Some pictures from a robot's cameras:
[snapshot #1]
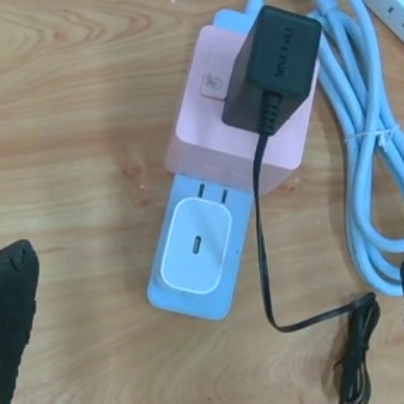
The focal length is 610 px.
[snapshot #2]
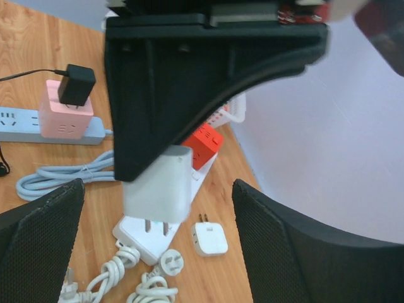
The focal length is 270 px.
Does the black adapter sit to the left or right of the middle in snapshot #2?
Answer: left
